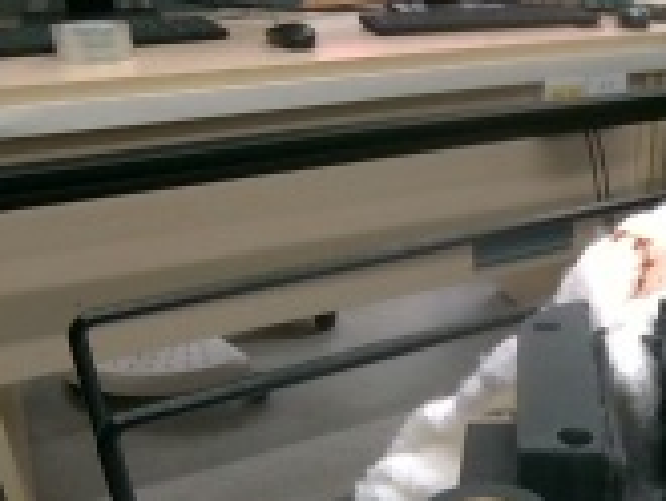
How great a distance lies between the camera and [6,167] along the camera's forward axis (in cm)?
96.4

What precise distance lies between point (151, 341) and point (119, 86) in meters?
0.392

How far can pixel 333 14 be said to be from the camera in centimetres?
175.1

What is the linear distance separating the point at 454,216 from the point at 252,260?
352mm

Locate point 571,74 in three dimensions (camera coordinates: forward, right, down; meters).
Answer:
(1.476, 0.406, -0.302)

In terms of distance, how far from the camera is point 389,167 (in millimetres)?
1462

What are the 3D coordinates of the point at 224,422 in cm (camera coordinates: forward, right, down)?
(181.4, -20.8, 34.3)

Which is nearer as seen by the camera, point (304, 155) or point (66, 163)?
point (66, 163)

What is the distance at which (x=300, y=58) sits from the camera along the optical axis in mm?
1367

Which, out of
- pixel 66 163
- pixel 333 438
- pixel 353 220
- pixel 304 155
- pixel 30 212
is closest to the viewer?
pixel 66 163

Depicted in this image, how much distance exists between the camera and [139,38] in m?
1.480

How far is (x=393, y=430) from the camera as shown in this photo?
1720 mm

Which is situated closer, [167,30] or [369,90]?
[369,90]

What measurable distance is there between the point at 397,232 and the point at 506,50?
1.151ft

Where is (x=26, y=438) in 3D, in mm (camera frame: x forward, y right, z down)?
(1735, -544, 347)

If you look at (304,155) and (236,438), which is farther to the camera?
(236,438)

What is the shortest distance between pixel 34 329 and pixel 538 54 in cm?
88.0

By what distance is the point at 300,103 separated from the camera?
1.330 metres

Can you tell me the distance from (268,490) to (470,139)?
78.8cm

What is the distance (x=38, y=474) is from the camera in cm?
170.6

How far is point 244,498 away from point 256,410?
292 millimetres

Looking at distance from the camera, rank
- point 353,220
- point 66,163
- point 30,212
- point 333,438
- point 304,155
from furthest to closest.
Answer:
1. point 333,438
2. point 353,220
3. point 30,212
4. point 304,155
5. point 66,163

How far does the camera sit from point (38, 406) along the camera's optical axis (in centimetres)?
193.7
